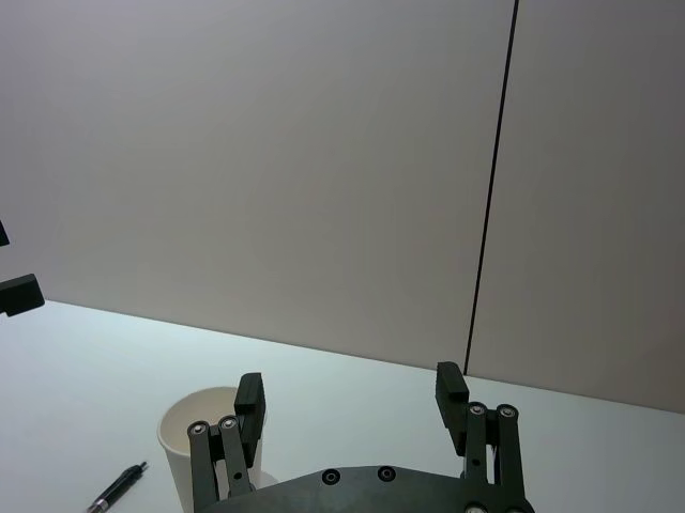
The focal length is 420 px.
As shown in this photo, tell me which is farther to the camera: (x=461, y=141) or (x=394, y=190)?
(x=394, y=190)

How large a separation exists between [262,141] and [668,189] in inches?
19.31

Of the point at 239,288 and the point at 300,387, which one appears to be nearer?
the point at 300,387

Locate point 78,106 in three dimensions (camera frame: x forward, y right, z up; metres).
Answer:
(0.651, -0.407, 0.235)

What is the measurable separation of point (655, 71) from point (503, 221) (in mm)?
211

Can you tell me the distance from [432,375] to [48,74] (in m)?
0.74

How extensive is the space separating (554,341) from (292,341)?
383mm

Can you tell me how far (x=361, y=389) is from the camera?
579mm

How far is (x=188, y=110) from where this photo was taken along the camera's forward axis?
0.60 meters

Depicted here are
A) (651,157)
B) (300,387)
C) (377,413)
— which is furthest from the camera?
(300,387)

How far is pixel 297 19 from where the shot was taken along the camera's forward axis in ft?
1.69

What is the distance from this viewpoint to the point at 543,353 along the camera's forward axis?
0.56 meters

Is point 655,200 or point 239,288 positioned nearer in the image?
point 655,200

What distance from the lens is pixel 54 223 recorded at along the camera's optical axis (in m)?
0.75

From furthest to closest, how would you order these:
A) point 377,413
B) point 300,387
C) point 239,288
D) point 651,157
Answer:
point 239,288 → point 300,387 → point 377,413 → point 651,157

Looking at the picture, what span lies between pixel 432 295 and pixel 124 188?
0.51 metres

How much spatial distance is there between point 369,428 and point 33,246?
70.9 centimetres

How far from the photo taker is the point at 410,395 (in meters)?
0.57

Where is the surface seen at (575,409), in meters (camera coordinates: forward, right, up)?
(0.541, 0.306, -0.199)

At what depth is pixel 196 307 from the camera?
0.72 metres

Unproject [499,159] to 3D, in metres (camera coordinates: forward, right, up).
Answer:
(0.501, 0.191, 0.116)

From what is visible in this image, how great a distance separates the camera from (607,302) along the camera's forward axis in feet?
1.69

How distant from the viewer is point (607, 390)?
21.82 inches
